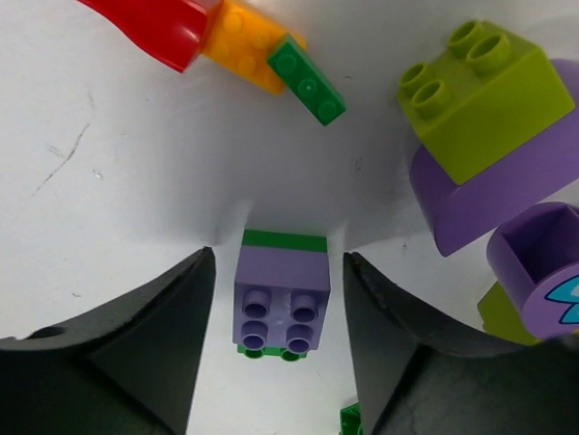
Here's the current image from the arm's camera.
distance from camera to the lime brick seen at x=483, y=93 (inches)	3.6
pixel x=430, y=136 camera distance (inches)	3.8
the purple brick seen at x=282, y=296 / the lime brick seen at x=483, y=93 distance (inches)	3.3
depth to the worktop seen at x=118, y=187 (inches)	5.7
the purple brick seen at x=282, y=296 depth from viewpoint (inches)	5.3
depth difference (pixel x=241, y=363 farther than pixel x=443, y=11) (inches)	3.7
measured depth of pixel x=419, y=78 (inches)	4.2
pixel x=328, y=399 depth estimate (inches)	8.6
